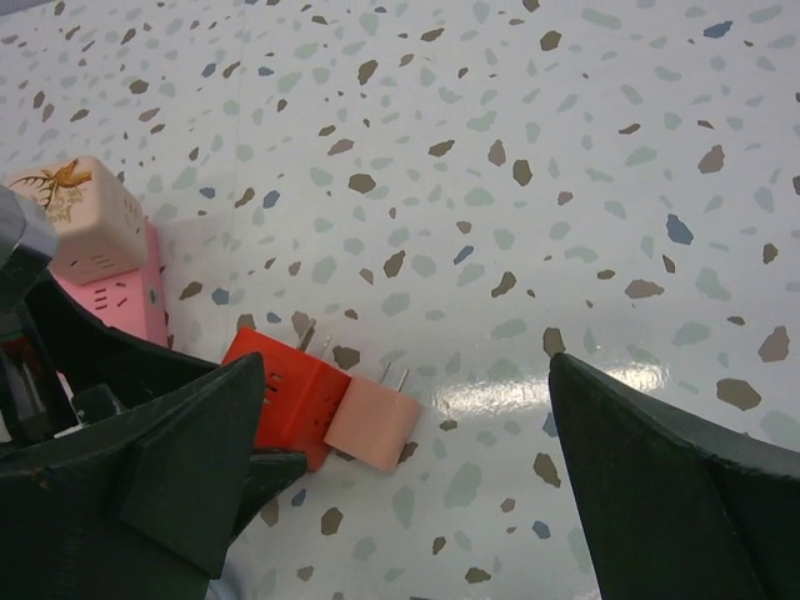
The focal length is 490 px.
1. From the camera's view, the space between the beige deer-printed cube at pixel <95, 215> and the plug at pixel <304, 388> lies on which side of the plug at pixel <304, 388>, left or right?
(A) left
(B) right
(A)
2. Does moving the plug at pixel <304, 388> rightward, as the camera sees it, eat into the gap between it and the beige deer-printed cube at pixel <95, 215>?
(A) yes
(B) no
(B)
